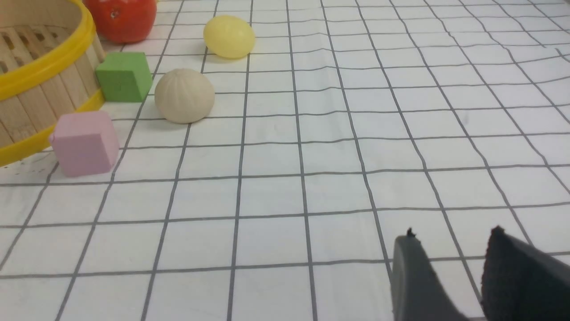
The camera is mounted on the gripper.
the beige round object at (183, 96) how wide 5 cm.
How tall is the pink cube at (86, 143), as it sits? 4 cm.
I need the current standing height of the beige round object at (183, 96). 4 cm.
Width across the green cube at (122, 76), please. 5 cm.
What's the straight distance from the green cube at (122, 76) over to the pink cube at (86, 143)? 10 cm.
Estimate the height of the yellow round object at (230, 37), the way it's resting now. 4 cm.
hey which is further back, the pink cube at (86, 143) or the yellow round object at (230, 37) The yellow round object.
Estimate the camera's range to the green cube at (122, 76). 37 cm.
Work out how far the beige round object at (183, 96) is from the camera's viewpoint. 34 cm.
